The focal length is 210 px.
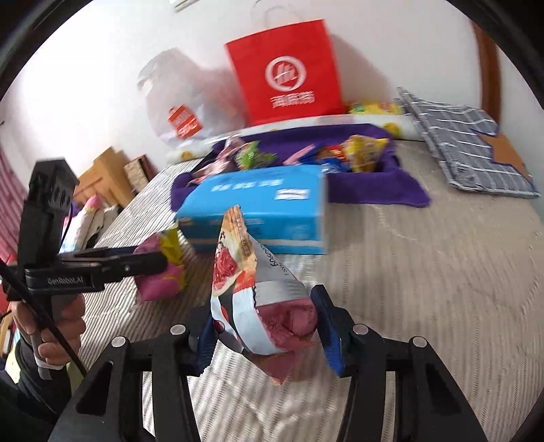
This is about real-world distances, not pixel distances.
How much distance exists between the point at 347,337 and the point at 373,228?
0.166m

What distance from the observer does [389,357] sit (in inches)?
2.38

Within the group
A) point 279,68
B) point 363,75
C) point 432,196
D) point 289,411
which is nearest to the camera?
point 289,411

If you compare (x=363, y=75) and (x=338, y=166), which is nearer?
(x=338, y=166)

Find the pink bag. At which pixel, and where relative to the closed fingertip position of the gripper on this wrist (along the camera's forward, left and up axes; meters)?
(160, 272), offset (0.039, 0.098, 0.004)

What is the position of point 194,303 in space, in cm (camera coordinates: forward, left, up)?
(19.7, 7.5, -6.9)

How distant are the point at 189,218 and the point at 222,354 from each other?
0.136 meters

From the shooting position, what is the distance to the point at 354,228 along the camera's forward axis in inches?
8.39

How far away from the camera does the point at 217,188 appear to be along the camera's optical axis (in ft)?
0.726

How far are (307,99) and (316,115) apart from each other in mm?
42

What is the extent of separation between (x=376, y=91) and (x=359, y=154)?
368mm

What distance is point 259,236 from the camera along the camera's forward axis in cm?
19.6

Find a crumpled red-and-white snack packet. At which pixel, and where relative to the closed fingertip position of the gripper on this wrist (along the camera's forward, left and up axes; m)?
(245, 282), offset (-0.048, 0.010, 0.018)

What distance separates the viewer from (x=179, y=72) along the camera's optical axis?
34.9 centimetres

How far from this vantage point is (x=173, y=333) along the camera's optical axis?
7.1 cm

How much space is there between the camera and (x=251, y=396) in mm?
123

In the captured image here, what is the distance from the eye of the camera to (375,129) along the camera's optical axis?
0.316 m

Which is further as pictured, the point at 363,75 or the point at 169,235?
the point at 363,75

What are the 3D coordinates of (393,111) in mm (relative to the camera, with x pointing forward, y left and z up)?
(367, -299, 299)
